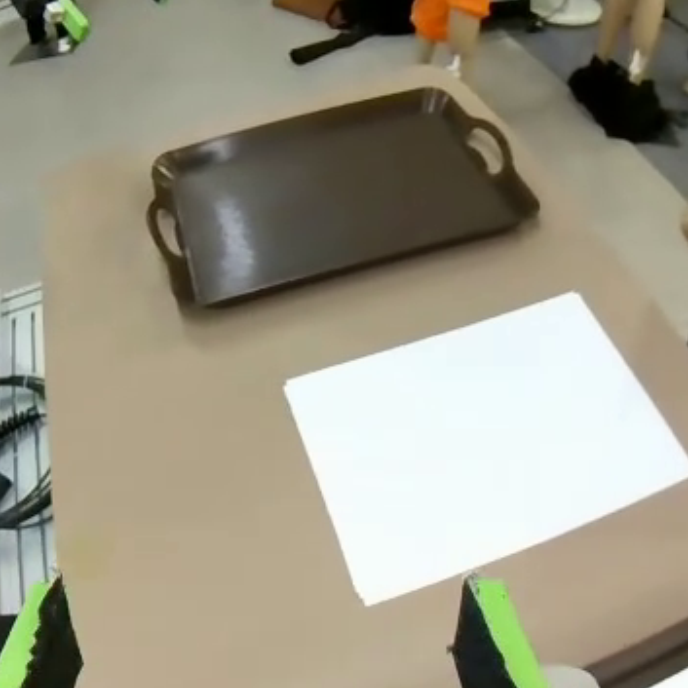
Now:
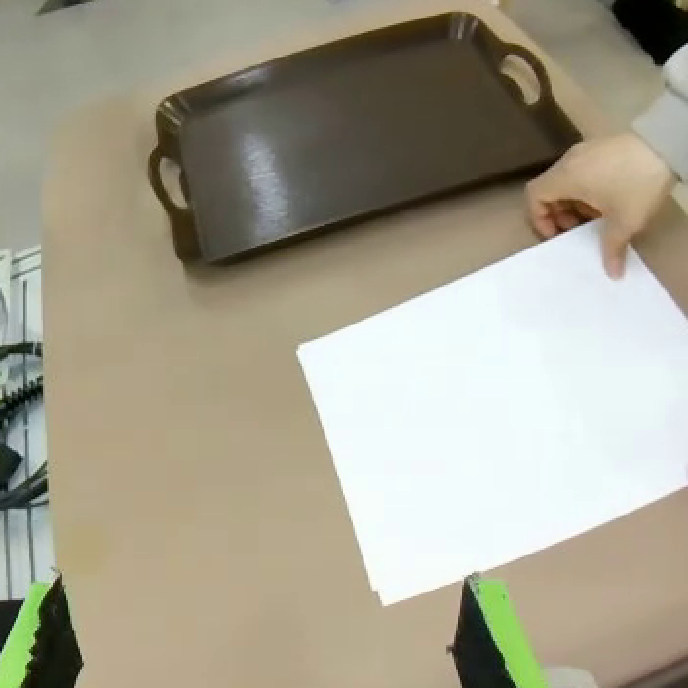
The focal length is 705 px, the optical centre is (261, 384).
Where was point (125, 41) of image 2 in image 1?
[97, 97]
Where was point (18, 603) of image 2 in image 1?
[9, 615]
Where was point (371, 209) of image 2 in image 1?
[351, 262]
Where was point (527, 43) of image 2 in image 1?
[491, 117]
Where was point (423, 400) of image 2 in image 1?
[398, 429]
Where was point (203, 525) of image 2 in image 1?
[200, 536]
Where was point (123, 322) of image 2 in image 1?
[122, 356]
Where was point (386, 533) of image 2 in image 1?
[367, 542]
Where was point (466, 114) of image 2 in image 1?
[436, 180]
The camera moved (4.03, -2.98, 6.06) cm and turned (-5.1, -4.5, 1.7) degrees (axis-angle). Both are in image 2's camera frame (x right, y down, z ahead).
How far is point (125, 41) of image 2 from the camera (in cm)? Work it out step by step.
Match in image 1: (97, 97)
Lens distortion: too large to triangulate
Depth by eye ≈ 265.1 cm
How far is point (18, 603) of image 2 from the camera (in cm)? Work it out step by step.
Match in image 1: (9, 615)
Lens distortion: too large to triangulate
Depth by eye ≈ 65.2 cm
